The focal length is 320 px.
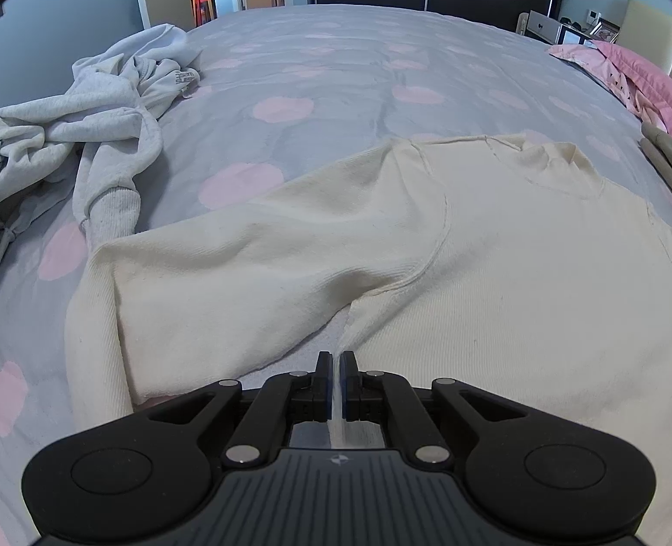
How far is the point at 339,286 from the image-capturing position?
18.0 cm

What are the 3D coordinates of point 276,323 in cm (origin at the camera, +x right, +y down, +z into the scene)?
(-3.2, 2.7, 16.9)

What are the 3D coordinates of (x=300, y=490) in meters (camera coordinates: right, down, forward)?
(-0.007, 0.040, 0.049)

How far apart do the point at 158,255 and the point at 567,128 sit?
0.576 meters

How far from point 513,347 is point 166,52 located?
0.556m

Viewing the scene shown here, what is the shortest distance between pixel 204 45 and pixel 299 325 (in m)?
0.857

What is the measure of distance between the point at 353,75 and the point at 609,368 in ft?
1.583

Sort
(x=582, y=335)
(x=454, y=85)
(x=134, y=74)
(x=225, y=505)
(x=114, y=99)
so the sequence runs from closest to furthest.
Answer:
(x=225, y=505) < (x=582, y=335) < (x=114, y=99) < (x=134, y=74) < (x=454, y=85)

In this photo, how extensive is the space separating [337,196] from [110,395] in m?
0.189

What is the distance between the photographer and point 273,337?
6.58 inches

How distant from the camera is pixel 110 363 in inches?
5.27

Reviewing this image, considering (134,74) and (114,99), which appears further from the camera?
(134,74)

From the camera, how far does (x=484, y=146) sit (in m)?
0.290

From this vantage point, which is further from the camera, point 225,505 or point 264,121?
point 264,121

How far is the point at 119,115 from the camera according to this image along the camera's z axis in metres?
0.240

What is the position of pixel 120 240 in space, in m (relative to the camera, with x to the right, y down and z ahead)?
(-0.142, -0.022, 0.177)

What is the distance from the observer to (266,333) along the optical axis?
167 mm

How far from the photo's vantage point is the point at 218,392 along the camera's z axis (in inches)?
3.43

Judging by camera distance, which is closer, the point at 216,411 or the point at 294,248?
the point at 216,411

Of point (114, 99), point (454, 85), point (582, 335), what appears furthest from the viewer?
point (454, 85)

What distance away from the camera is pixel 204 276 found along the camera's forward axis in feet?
0.614

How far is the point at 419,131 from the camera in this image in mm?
317

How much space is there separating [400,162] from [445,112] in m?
0.159
